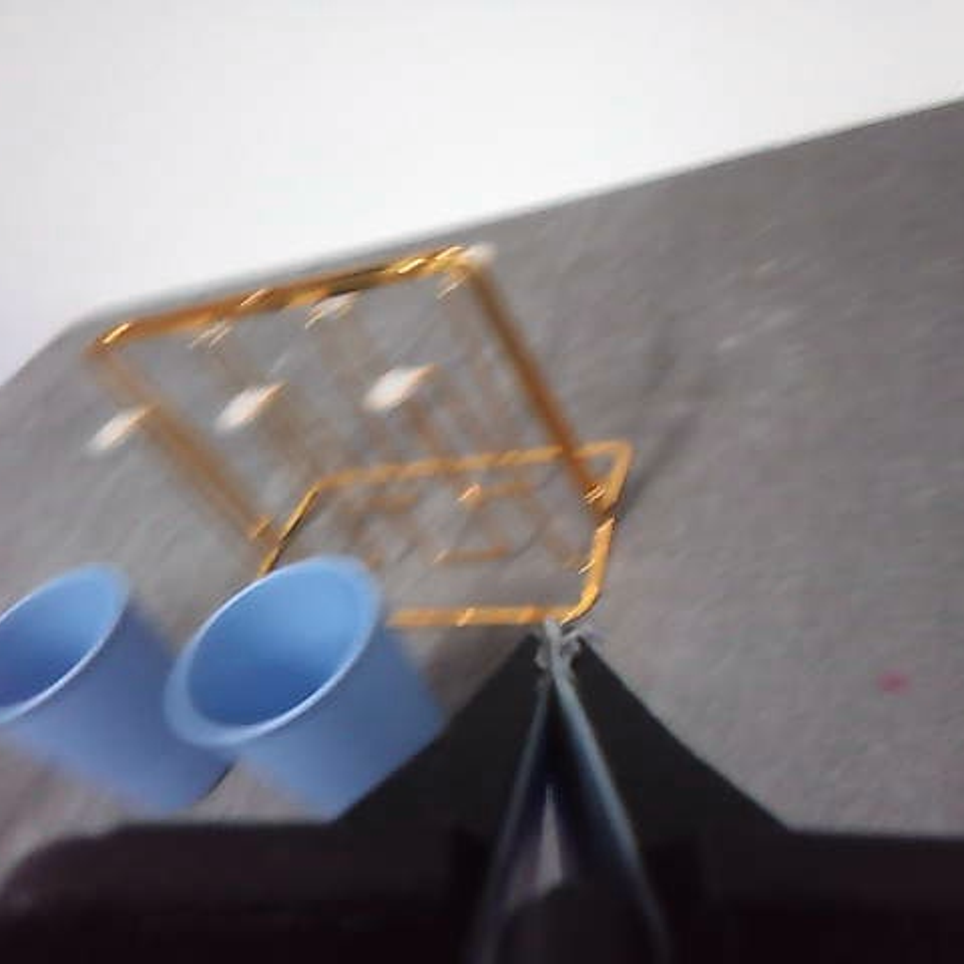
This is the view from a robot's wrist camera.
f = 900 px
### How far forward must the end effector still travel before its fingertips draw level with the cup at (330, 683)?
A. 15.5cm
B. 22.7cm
A

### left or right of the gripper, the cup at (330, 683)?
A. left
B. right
A

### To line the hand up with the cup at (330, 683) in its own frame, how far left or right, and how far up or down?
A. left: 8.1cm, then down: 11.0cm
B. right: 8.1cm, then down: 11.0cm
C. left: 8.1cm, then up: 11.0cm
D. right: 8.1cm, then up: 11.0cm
A

